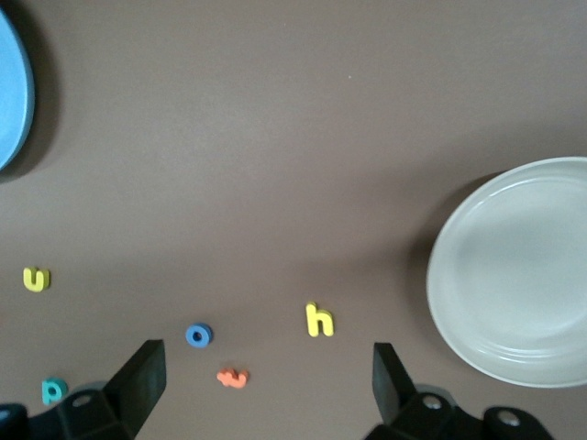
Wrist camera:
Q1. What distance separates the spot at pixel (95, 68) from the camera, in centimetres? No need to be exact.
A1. 33 cm

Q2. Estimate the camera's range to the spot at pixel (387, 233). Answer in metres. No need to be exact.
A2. 0.32 m

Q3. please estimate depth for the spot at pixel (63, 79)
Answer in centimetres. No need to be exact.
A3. 33 cm

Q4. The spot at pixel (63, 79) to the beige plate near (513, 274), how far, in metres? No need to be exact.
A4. 0.45 m

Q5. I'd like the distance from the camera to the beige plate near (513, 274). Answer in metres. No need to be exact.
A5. 0.31 m

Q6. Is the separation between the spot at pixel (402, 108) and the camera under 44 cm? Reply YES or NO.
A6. YES

